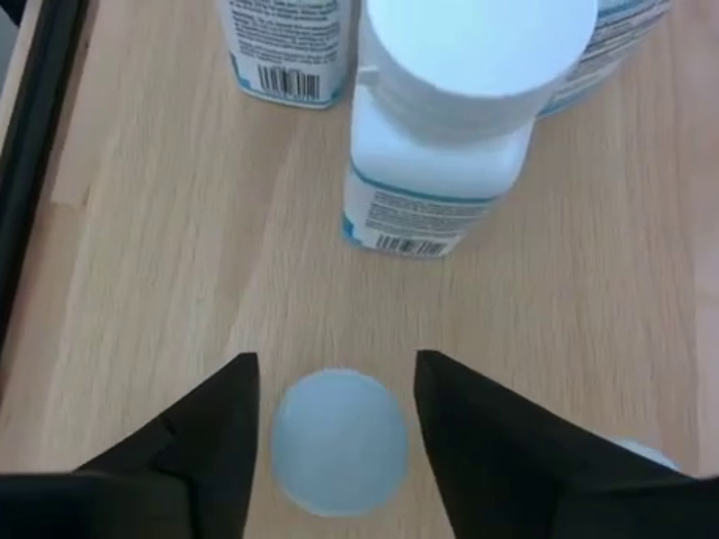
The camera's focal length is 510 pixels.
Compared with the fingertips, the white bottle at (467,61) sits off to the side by 0.019 m right.
